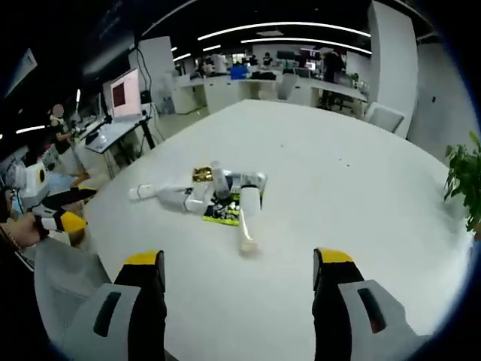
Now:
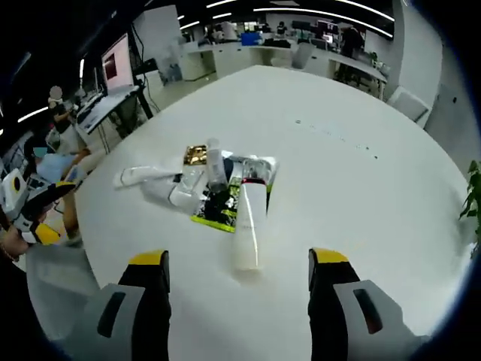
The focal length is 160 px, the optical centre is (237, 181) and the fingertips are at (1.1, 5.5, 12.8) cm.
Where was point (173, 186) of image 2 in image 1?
[186, 196]
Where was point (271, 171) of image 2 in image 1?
[262, 182]
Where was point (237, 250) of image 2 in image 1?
[240, 238]
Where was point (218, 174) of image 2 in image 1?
[222, 185]
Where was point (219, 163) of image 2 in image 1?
[222, 177]
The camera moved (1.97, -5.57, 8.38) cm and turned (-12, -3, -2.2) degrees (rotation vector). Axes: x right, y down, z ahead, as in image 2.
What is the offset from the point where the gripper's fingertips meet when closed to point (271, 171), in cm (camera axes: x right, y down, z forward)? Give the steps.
In image 1: (262, 182)
Lens distortion: small
Without the rotation = (262, 182) rotated by (12, 3, 2.2) degrees = (272, 149)
Parallax in y = 149 - 171 = -22 px
Pixels from centre = 149 - 181 = -32 px
Depth = (focal length × move down - pixels from centre × move ahead) / parallax = (160 × (-5.57) - (-32) × 8.38) / (-22) = (-891.2 - (-268.16)) / (-22) = -623.04 / (-22) = 28.3 cm
Right of the camera ≈ 6.1 cm
Down from the camera ≈ -1.9 cm
From the fingertips = (right, down, depth) - fingertips = (6.1, -1.9, 28.3) - (1.1, 5.5, 12.8) = (5.0, -7.4, 15.5) cm
Would closing now pinch that exact spot? no
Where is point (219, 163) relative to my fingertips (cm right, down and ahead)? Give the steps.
In image 1: (222, 177)
Lens distortion: small
Without the rotation = (222, 177) rotated by (12, 3, 2.2) degrees = (231, 142)
Parallax in y = 142 - 163 = -21 px
Pixels from centre = 142 - 181 = -39 px
Depth = (focal length × move down - pixels from centre × move ahead) / parallax = (160 × (-5.57) - (-39) × 8.38) / (-21) = (-891.2 - (-326.82)) / (-21) = -564.38 / (-21) = 26.9 cm
Right of the camera = (x - centre x) × depth / focal length = (219 - 237) × 26.9 / 160 = -3.0 cm
Down from the camera = (y - centre y) × depth / focal length = (163 - 181) × 26.9 / 160 = -3.0 cm
From the fingertips = (right, down, depth) - fingertips = (-3.0, -3.0, 26.9) - (1.1, 5.5, 12.8) = (-4.1, -8.5, 14.1) cm
Would closing now pinch that exact spot? no
